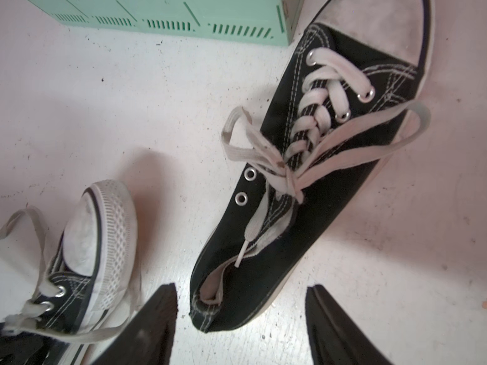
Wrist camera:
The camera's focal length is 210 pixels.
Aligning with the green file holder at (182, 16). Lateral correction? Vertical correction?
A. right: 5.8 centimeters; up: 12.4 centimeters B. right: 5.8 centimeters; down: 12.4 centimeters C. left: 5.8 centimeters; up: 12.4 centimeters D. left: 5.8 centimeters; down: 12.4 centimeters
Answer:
C
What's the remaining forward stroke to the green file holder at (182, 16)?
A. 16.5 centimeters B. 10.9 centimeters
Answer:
A
